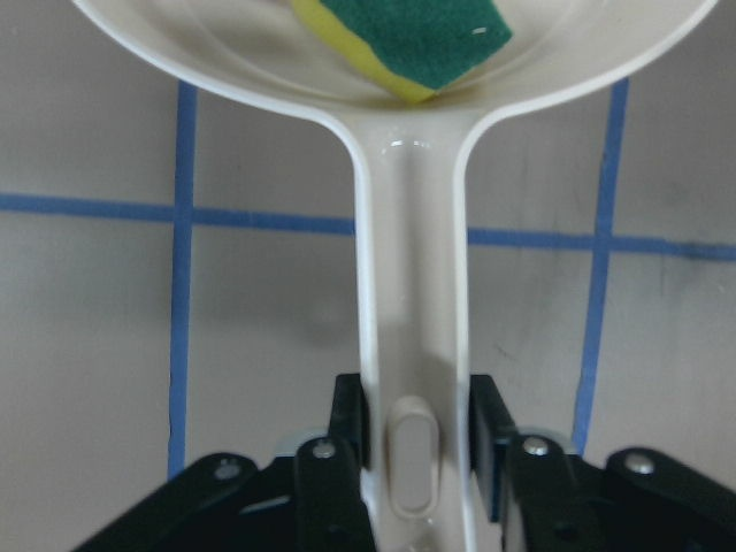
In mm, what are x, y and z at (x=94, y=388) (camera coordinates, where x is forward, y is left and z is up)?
(304, 160, -64)

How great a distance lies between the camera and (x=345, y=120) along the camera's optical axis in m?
0.155

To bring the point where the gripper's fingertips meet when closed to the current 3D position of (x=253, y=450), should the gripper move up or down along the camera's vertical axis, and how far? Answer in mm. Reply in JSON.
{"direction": "down", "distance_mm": 64}

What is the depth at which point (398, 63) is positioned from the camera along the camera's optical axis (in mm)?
194

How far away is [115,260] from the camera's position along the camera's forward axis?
29.7 cm

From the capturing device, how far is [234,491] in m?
0.100

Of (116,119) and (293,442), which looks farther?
(116,119)

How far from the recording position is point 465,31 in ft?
0.645

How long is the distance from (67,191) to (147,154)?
0.048 metres

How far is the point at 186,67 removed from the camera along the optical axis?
15.5cm

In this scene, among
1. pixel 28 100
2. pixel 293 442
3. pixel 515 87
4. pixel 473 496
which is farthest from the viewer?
pixel 28 100

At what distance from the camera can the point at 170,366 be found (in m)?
0.305

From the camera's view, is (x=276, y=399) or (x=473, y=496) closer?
(x=473, y=496)

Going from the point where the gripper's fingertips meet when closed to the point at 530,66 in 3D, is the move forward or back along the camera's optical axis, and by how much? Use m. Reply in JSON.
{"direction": "forward", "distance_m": 0.039}

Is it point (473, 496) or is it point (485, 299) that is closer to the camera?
point (473, 496)

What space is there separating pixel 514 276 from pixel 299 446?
22.4 centimetres

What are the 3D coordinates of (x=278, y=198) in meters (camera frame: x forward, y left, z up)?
(0.298, 0.055, 0.042)

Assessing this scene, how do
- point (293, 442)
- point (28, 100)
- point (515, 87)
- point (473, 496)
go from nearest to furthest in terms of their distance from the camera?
1. point (293, 442)
2. point (473, 496)
3. point (515, 87)
4. point (28, 100)

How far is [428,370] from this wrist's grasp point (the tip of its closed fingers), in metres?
0.011

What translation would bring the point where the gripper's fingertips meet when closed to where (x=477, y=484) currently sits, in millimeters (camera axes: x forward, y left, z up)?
(-10, -16, -20)

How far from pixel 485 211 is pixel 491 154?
0.032 metres

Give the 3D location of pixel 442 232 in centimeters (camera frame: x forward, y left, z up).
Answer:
(15.7, -1.9, 1.2)

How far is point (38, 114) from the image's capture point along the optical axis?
28.6cm

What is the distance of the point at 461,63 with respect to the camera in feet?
0.639

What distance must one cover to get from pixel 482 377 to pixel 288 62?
0.436 feet

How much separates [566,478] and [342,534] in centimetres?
4.5

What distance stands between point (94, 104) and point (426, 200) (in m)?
0.221
